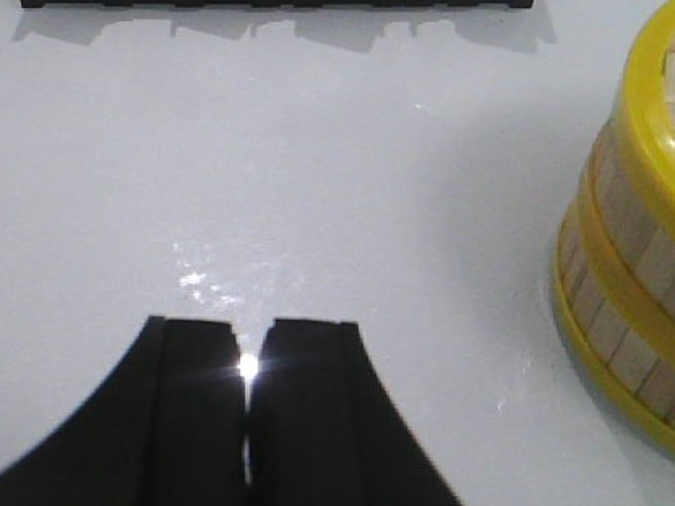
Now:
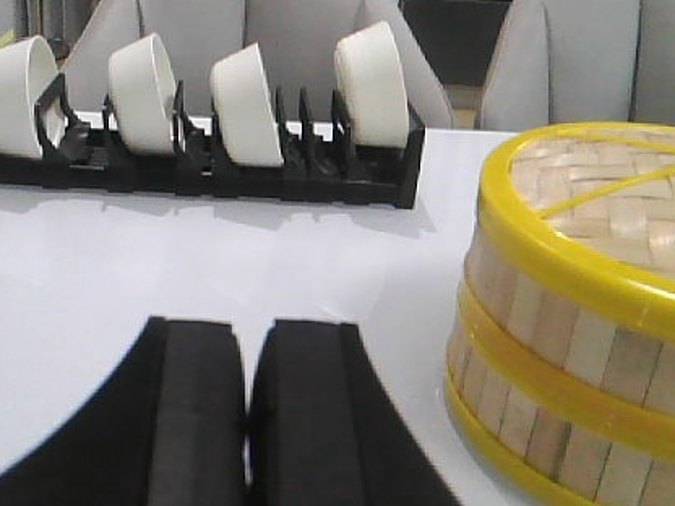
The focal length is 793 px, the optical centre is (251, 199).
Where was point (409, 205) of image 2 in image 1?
[527, 2]
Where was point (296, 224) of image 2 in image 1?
[389, 40]
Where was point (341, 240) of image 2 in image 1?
[442, 63]
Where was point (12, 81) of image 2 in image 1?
out of view
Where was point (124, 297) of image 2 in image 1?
[199, 162]
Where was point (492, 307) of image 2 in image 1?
[619, 240]
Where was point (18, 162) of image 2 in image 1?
out of view
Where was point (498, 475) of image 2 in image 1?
[603, 397]
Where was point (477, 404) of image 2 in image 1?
[587, 325]
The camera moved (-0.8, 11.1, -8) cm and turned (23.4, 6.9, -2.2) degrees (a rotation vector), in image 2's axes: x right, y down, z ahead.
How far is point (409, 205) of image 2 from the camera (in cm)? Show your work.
Match in image 1: (527, 2)
Lens distortion: small
Corrected for the turn = (527, 2) rotated by (-23.4, -6.9, 2.2) degrees = (421, 341)
Parallax in y = 341 - 205 = 136 px
Pixels from centre = 341 - 199 = 142 px
Depth = (focal length * move down - pixels from centre * move ahead) / parallax = (793 * 11.1 - 142 * (-8)) / 136 = (8802.3 - (-1136)) / 136 = 9938.3 / 136 = 73.1 cm
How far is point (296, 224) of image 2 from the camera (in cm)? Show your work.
Match in image 1: (389, 40)
Lens distortion: small
Corrected for the turn = (389, 40) rotated by (-23.4, -6.9, 2.2) degrees = (291, 372)
Parallax in y = 372 - 224 = 148 px
Pixels from centre = 372 - 199 = 173 px
Depth = (focal length * move down - pixels from centre * move ahead) / parallax = (793 * 11.1 - 173 * (-8)) / 148 = (8802.3 - (-1384)) / 148 = 10186.3 / 148 = 68.8 cm
